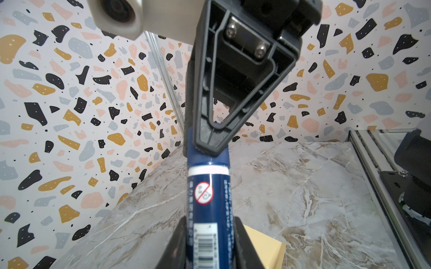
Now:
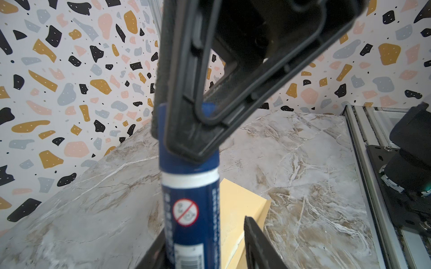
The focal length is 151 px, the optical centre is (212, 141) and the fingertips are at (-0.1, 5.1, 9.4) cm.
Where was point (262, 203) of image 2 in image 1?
[277, 247]
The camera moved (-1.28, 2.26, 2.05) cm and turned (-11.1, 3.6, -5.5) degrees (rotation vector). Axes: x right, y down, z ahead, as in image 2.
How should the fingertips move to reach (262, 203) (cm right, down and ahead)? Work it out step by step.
Match in image 1: (277, 247)
Lens distortion: small, but non-square pixels can throw off triangulation
Depth by eye ~ 31.5 cm
Right of the camera ~ 10.3 cm
Down from the camera ~ 12.1 cm
From the fingertips = (right, down, depth) - fingertips = (10.3, 12.1, 31.5) - (-0.1, 5.1, 9.4) = (10.4, 7.0, 22.1) cm
If I closed now, would that point be between the fingertips? no
